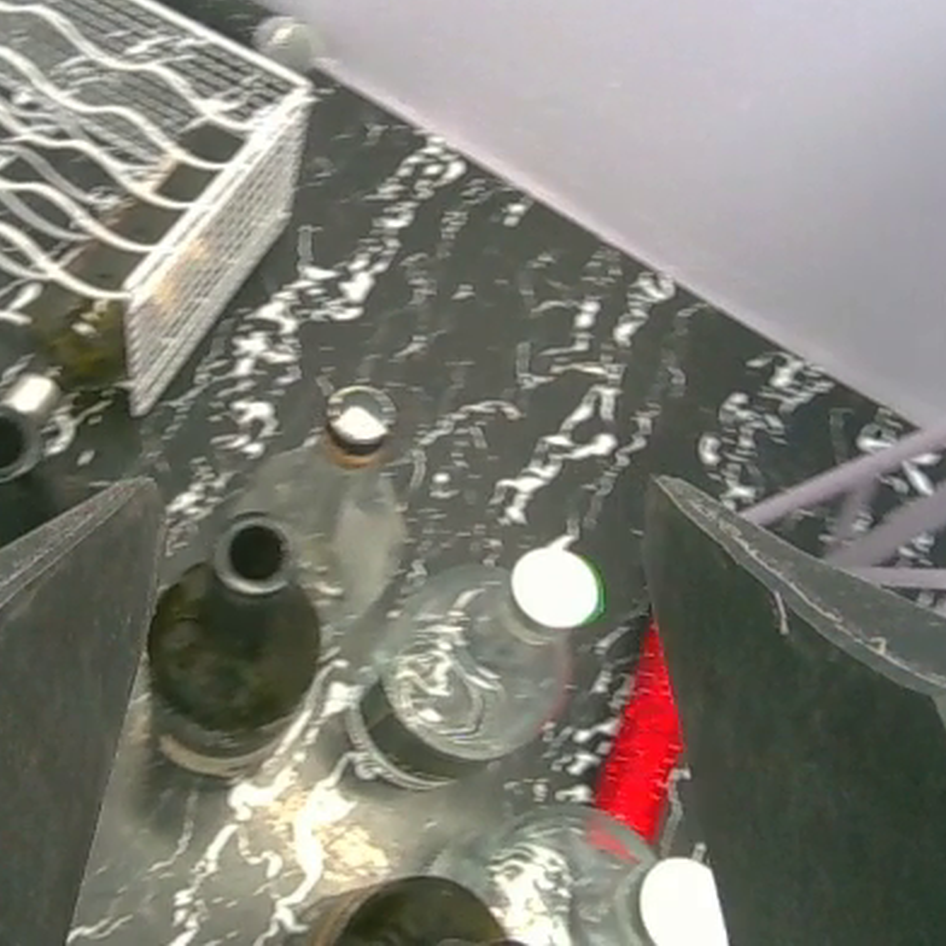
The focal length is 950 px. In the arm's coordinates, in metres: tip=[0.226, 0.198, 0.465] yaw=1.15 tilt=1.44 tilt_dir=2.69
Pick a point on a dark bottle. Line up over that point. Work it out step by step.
Dark bottle: pixel (232, 643)
Spot straight below the gripper: (235, 843)
Error right in the picture ≈ -0.018 m
Error up in the picture ≈ 0.045 m
Picture right, in the arm's axes = (cos(yaw), sin(yaw)) = (cos(1.15), sin(1.15)) = (0.408, 0.913)
Picture up, in the arm's axes = (-sin(yaw), cos(yaw)) = (-0.913, 0.408)
Move = error right × picture right + error up × picture up = -0.018 × (0.408, 0.913) + 0.045 × (-0.913, 0.408) = (-0.048, 0.002) m
New position = tip + move = (0.226, 0.198) + (-0.048, 0.002) = (0.178, 0.200) m
Distance to move = √((-0.048)² + 0.002²) = 0.048 m
Lined up already (within 0.02 m)? 0.048 ≥ 0.02, so no
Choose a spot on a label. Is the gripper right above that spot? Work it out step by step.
Label: pixel (411, 763)
Spot straight below the gripper: (235, 843)
Error right in the picture ≈ 0.087 m
Error up in the picture ≈ 0.034 m
Picture right, in the arm's axes = (cos(yaw), sin(yaw)) = (cos(1.15), sin(1.15)) = (0.408, 0.913)
Picture up, in the arm's axes = (-sin(yaw), cos(yaw)) = (-0.913, 0.408)
Move = error right × picture right + error up × picture up = 0.087 × (0.408, 0.913) + 0.034 × (-0.913, 0.408) = (0.004, 0.093) m
New position = tip + move = (0.226, 0.198) + (0.004, 0.093) = (0.230, 0.291) m
Distance to move = √(0.004² + 0.093²) = 0.093 m
Lined up (within 0.02 m)? 0.093 ≥ 0.02, so no
